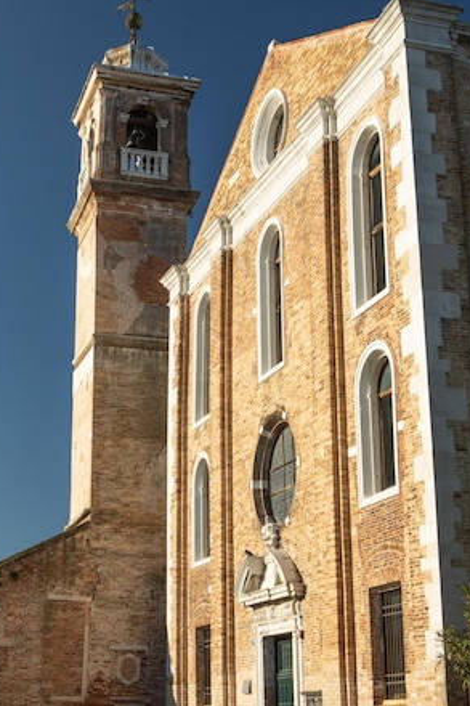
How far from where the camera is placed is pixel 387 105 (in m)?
17.3

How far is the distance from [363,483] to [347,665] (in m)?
2.61

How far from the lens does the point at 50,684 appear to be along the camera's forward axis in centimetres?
2466

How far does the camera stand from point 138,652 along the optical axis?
25854 mm

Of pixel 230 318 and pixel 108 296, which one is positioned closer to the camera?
pixel 230 318

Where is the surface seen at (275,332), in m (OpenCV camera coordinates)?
(0.74, -0.37, 21.30)

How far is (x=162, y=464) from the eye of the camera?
27.8m

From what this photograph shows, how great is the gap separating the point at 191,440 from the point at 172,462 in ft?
2.44

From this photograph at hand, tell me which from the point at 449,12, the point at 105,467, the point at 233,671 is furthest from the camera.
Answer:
the point at 105,467

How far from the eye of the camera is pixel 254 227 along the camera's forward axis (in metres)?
22.4

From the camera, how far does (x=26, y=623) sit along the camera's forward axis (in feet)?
81.4

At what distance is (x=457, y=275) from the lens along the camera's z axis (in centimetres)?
1589

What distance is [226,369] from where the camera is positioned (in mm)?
22766

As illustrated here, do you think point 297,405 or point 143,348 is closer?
point 297,405

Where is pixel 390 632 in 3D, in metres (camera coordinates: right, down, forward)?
(2.16, 3.88, 16.02)

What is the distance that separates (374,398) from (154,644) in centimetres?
1137

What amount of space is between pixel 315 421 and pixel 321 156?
173 inches

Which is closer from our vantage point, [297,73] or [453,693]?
[453,693]

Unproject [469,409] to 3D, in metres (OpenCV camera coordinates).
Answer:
(3.06, 0.75, 15.20)

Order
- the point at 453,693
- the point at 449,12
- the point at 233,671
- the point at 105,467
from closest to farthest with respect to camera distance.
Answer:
the point at 453,693, the point at 449,12, the point at 233,671, the point at 105,467

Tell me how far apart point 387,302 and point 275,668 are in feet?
22.3

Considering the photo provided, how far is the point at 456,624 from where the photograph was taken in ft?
46.2

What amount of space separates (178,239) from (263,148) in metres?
7.37
